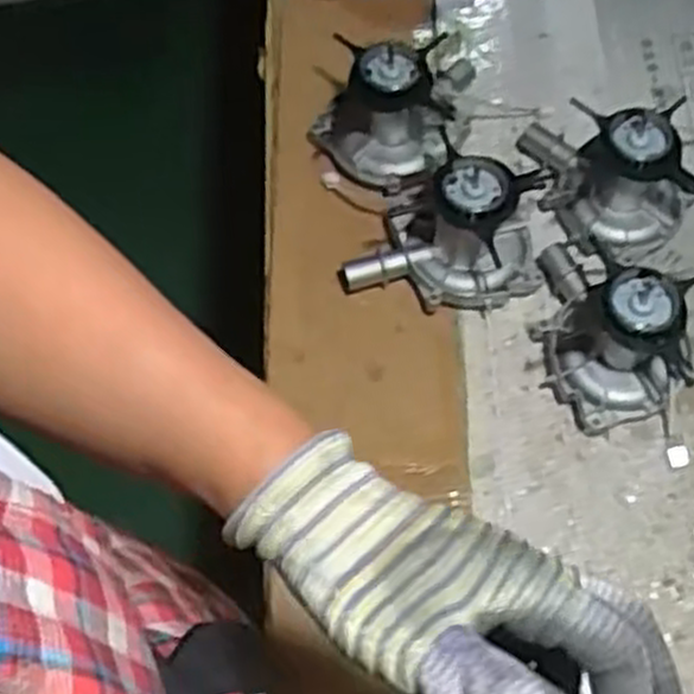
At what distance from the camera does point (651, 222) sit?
767 mm

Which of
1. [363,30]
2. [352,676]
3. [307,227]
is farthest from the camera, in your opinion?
[363,30]

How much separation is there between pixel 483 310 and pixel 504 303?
0.061ft

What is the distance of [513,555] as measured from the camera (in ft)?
1.022

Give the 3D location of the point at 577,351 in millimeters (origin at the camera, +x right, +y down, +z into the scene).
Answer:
(177, 4, 710)

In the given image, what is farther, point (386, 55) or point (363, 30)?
point (363, 30)

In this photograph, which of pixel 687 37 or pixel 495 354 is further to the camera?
pixel 687 37

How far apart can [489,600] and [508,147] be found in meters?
0.600

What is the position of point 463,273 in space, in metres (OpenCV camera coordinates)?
(0.095, -0.060, 0.757)

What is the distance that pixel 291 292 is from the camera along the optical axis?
0.786 m

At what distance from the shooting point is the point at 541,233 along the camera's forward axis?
31.69 inches

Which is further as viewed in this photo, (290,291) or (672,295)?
(290,291)

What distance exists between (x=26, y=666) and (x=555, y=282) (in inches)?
24.13

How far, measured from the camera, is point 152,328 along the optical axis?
0.352 meters

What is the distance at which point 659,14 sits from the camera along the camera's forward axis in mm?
890

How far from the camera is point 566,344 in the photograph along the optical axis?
71.2 centimetres

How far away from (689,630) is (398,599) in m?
0.426

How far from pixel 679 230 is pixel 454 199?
214 mm

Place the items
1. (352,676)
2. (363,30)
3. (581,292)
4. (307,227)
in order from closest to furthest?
(352,676)
(581,292)
(307,227)
(363,30)

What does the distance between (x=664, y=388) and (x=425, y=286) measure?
205mm

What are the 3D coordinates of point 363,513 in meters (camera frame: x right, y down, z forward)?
(0.006, 0.056, 0.321)

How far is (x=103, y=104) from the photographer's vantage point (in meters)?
1.470

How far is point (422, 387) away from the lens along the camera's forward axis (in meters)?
0.746
